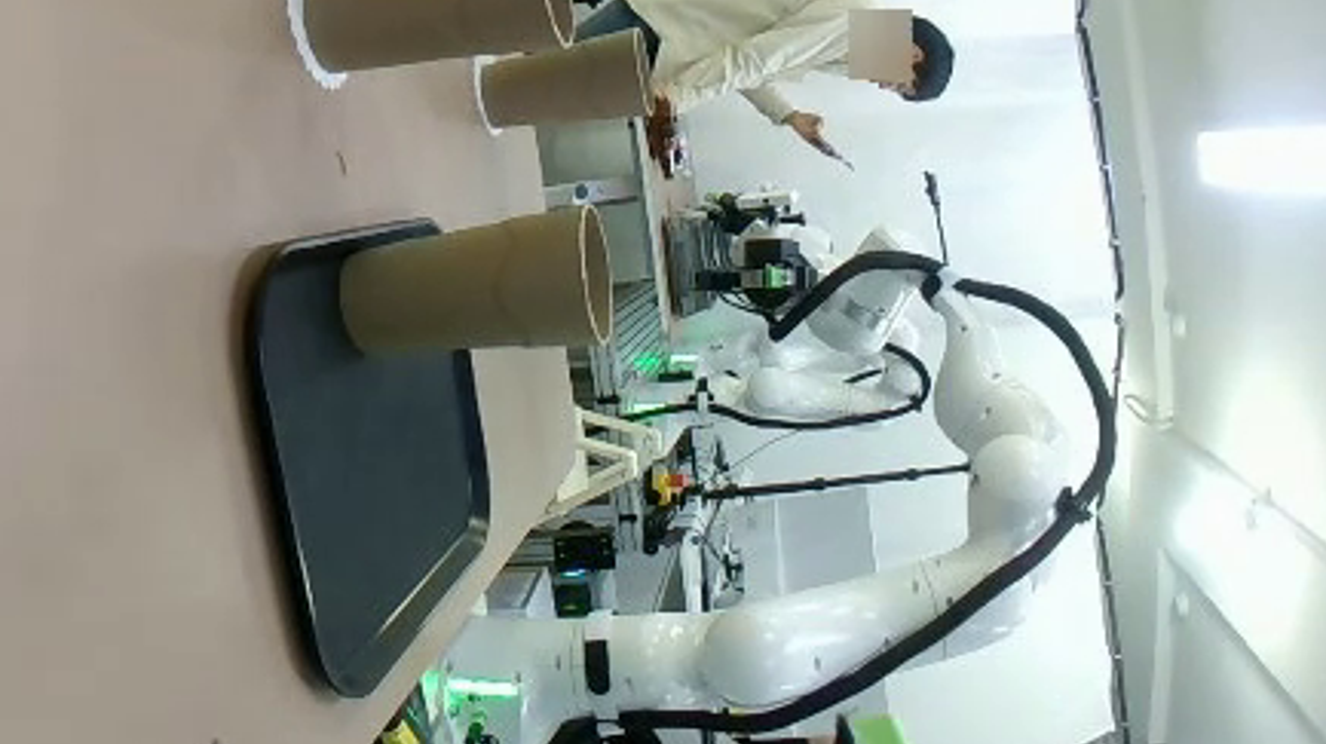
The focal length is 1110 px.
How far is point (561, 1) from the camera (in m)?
0.677
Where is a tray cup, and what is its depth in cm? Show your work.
Location: (476, 280)
Opposite edges: (340, 285), (609, 275)
Size in pixels = sqrt((609 - 340)**2 + (285 - 275)**2) = 269 px
Real size ~ 16.7 cm
Distance from the camera = focal length * real size / size in pixels = 1110 * 16.7 / 269 = 68.9 cm
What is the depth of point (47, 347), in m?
0.406
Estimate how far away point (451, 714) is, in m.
1.132
